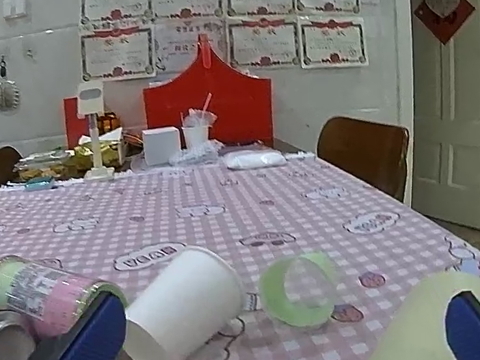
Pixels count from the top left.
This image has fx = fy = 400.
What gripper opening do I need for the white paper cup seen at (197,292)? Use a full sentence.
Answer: The real-world width of the white paper cup seen at (197,292) is close to 2.3 in.
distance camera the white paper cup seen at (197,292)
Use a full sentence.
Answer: The depth of the white paper cup seen at (197,292) is 11.0 in.
